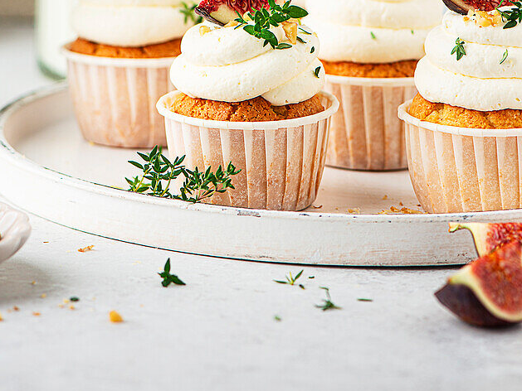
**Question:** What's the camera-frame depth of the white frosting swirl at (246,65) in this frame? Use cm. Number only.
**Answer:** 61.2

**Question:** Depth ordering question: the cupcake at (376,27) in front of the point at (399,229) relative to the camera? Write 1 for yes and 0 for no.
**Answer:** 0

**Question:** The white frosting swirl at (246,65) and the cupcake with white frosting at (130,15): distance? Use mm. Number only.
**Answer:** 101

